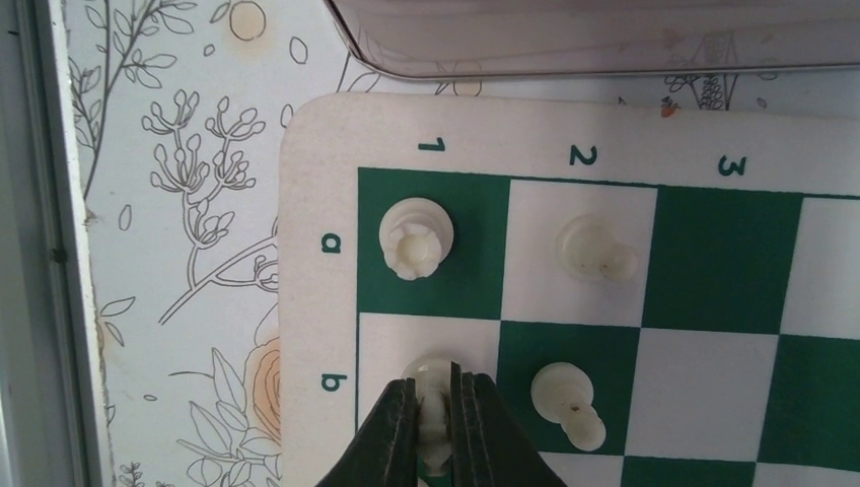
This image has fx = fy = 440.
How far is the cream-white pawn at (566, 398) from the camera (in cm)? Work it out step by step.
Actual size ≈ 2.3 cm
Edges: (539, 371), (604, 436)
Apparent size = √((604 - 539)² + (436 - 371)²) = 92 px
Distance = focal length × actual size / apparent size = 440 × 2.3 / 92 = 11.0 cm
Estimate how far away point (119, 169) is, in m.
0.109
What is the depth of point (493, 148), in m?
0.106
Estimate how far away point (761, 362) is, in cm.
11.5
